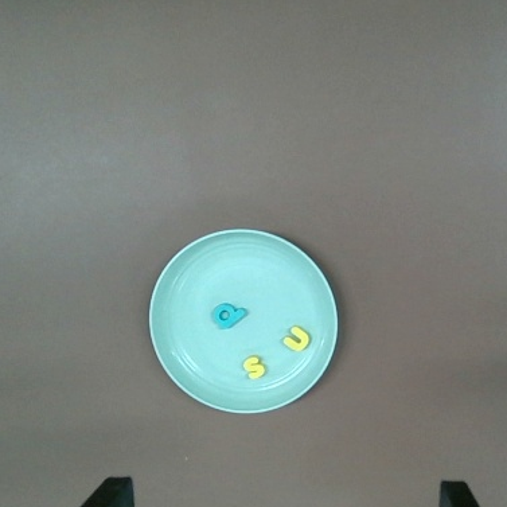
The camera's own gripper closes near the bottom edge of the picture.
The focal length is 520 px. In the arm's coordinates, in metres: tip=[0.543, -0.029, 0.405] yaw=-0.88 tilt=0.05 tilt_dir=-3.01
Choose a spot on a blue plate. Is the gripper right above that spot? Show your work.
Blue plate: at (244, 314)
Where the gripper would land: (322, 301)
Gap right in the picture ≈ -0.085 m
Gap up in the picture ≈ -0.014 m
Picture right, in the arm's axes = (cos(yaw), sin(yaw)) = (cos(-0.88), sin(-0.88)) = (0.637, -0.771)
Picture up, in the arm's axes = (-sin(yaw), cos(yaw)) = (0.771, 0.637)
Move = gap right · picture right + gap up · picture up = -0.085 · (0.637, -0.771) + (-0.014) · (0.771, 0.637) = (-0.065, 0.057) m
Goal = tip + move = (0.543, -0.029) + (-0.065, 0.057) = (0.478, 0.028) m
Length of the move = √((-0.065)² + 0.057²) = 0.086 m
Lined up (within 0.02 m)? 0.086 ≥ 0.02, so no
